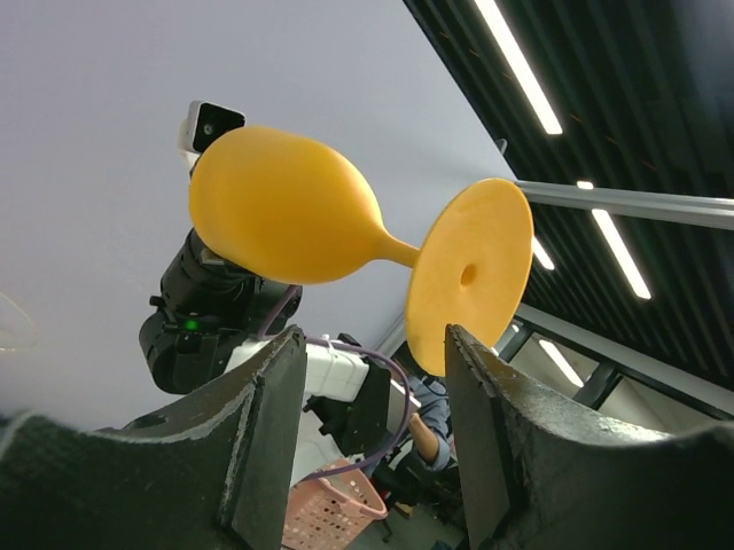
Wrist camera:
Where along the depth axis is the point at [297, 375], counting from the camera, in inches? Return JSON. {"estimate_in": 5.2}
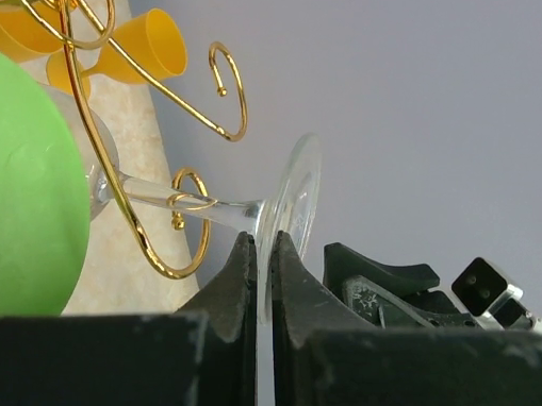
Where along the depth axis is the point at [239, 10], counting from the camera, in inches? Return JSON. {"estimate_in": 28.1}
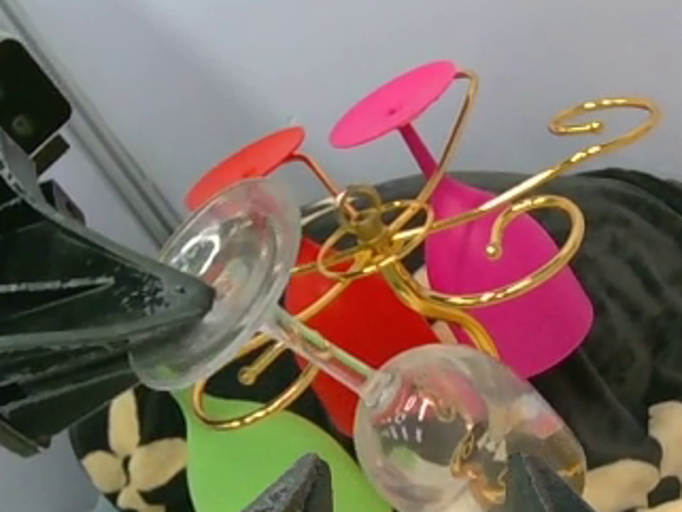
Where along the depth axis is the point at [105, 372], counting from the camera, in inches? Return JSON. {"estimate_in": 10.1}
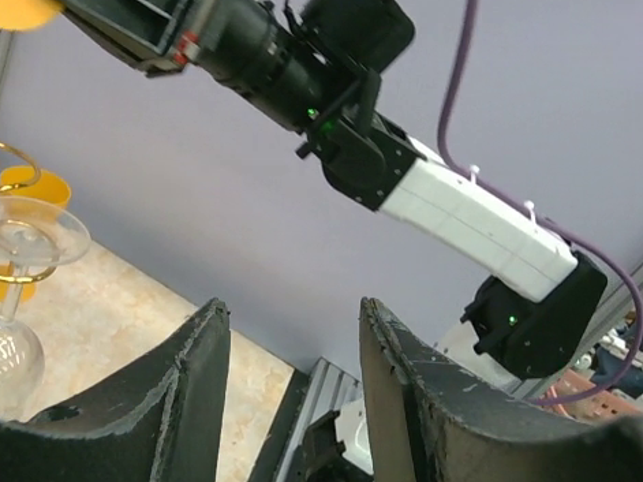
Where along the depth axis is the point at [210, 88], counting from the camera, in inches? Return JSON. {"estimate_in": 31.6}
